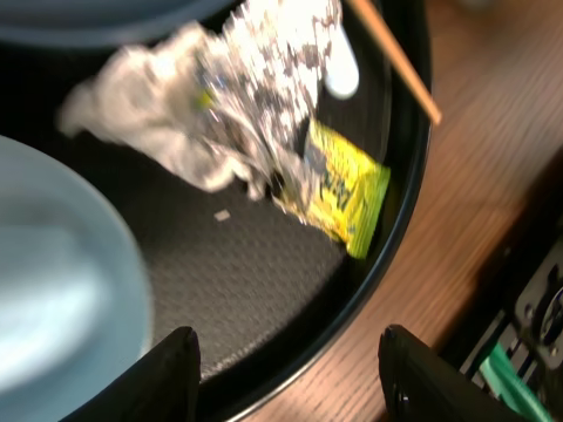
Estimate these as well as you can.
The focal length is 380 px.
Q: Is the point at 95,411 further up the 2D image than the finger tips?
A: nope
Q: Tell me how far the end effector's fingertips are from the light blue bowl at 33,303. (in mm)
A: 113 mm
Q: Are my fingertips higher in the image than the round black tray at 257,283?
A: nope
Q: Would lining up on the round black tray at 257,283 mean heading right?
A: nope
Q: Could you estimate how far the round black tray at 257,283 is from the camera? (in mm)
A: 195 mm
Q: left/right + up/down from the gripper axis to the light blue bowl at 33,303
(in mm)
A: left: 100 mm, down: 25 mm
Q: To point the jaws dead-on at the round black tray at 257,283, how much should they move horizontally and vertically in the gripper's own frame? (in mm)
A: left: 16 mm, down: 46 mm
